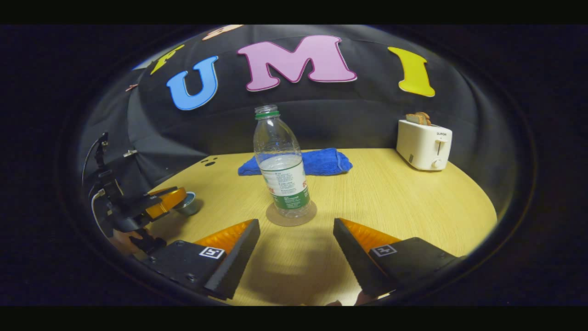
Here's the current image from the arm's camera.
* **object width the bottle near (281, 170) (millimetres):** 65
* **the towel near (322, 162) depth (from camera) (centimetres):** 44.4
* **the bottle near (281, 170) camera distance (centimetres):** 19.9
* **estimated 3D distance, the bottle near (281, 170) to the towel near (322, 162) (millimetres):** 267
